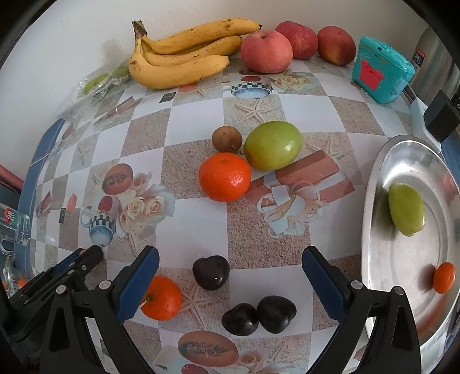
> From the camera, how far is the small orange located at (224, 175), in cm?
~12cm
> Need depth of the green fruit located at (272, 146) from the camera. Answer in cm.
~12cm
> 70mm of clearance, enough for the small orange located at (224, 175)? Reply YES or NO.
YES
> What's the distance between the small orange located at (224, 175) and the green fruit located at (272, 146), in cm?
~4cm
